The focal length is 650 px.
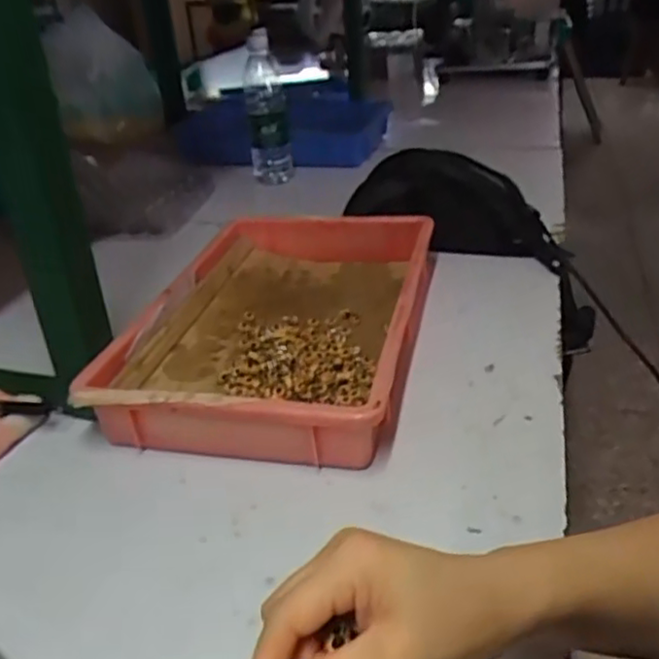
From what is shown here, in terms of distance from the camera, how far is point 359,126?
1.231 m

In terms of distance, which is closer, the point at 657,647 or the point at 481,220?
the point at 657,647

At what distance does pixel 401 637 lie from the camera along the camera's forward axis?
27.4cm

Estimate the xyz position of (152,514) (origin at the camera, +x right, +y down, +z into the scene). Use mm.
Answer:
(-130, 136, 478)

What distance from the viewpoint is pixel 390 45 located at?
2017 mm

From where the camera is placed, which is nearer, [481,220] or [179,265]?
[481,220]

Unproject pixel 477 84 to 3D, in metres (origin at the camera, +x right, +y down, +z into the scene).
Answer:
(0.384, -0.636, 1.693)

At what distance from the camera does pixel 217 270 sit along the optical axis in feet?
2.398

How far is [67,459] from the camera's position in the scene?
0.530 metres

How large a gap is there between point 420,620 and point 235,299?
48.2cm

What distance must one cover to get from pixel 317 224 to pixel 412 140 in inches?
28.17

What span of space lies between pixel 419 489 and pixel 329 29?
2.165m

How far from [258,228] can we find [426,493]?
43.2 cm

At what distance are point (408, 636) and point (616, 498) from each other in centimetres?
130.9

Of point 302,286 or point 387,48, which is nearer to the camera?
point 302,286

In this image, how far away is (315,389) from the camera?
1.786 feet

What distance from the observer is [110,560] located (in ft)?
1.473

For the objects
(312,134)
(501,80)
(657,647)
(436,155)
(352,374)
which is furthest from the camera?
(501,80)

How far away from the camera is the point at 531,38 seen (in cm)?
187.0

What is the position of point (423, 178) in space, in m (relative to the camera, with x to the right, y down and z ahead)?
(0.109, -0.176, 0.760)

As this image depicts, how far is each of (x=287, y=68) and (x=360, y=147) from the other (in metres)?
1.147

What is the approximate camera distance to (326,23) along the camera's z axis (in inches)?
88.13

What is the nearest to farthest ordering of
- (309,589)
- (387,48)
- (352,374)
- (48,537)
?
(309,589)
(48,537)
(352,374)
(387,48)
